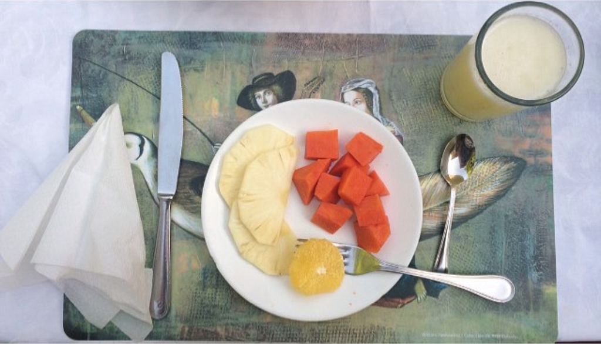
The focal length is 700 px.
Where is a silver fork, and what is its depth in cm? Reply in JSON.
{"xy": [465, 283], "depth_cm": 62.4}
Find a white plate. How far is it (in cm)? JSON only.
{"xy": [302, 215], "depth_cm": 62.2}
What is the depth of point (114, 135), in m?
0.632
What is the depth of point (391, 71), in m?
0.664
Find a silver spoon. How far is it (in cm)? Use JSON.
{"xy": [453, 176], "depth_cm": 63.9}
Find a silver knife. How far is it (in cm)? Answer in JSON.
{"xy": [166, 179], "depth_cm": 63.1}
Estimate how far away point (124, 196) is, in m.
0.626
